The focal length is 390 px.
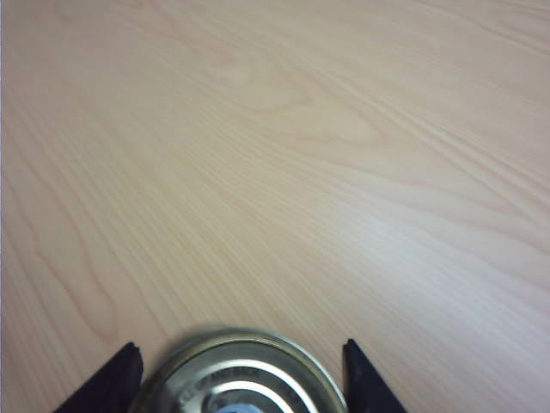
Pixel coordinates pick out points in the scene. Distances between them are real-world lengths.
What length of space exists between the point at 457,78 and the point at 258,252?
207 millimetres

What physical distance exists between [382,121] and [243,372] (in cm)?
20.2

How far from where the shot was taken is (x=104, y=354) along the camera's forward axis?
20.7cm

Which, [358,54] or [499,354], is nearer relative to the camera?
[499,354]

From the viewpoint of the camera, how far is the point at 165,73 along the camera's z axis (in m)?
0.367

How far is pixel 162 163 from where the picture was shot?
0.957ft

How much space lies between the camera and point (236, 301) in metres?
0.215

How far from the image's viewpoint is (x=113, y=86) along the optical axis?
0.366 m

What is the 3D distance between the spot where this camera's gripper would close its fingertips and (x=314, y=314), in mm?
113

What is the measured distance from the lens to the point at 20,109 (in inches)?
14.39

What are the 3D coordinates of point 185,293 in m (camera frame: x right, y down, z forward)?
(-0.054, 0.050, 0.222)

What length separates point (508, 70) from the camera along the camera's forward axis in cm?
30.0

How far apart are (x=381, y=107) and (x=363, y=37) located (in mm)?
100

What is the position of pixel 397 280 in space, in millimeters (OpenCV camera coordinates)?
(63, 40, 209)

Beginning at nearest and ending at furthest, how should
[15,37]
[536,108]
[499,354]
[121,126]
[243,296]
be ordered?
[499,354] → [243,296] → [536,108] → [121,126] → [15,37]

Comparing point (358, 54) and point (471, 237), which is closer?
point (471, 237)

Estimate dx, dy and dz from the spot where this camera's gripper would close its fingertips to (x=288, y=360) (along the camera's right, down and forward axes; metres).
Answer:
(0.012, 0.027, 0.067)

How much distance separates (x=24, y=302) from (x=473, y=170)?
28.5 centimetres

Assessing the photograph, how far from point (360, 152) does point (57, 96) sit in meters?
0.291

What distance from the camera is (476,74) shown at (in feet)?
0.990

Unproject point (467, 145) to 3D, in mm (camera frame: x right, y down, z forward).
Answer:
(124, -39, 259)

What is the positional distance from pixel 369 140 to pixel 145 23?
30.8 centimetres

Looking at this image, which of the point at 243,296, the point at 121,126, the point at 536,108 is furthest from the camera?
the point at 121,126

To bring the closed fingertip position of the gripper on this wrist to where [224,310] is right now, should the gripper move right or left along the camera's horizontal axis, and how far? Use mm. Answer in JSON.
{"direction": "left", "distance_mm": 21}

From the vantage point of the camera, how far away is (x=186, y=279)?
0.747 feet

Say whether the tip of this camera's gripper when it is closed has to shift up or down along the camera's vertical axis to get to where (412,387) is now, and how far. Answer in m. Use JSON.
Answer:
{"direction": "down", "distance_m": 0.045}

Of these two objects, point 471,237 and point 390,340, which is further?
point 471,237
